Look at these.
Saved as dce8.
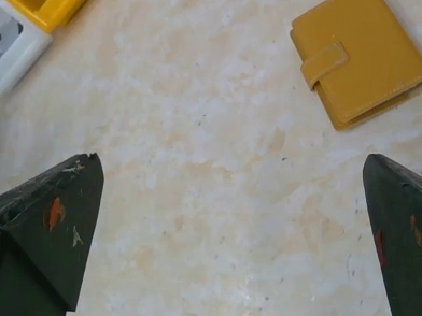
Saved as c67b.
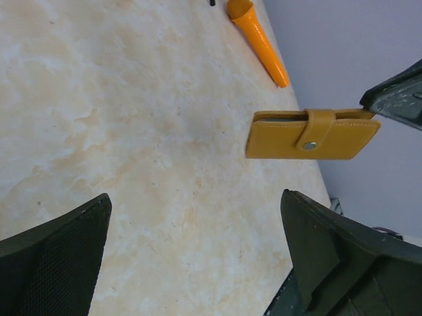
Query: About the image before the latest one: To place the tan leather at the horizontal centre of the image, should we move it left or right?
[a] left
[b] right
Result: a
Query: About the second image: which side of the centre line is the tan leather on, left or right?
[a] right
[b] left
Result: a
